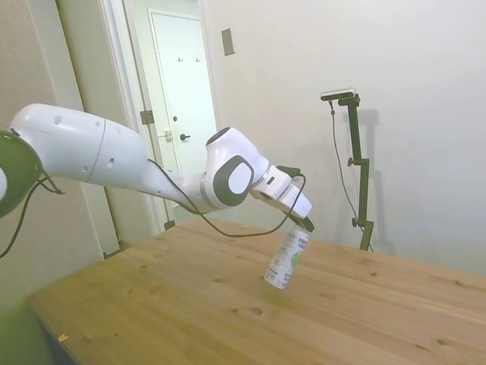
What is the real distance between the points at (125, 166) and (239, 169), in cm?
22.3
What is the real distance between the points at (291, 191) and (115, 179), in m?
0.354
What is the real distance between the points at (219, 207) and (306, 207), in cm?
19.2
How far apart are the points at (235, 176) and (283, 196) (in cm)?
12.3
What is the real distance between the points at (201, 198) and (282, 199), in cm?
17.3
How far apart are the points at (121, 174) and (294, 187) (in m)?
0.351
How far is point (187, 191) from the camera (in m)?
0.658
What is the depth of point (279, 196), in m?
0.652
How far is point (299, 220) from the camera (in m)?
0.742
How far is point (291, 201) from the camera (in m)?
0.645
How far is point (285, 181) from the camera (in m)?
0.644
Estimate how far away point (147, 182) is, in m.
0.586
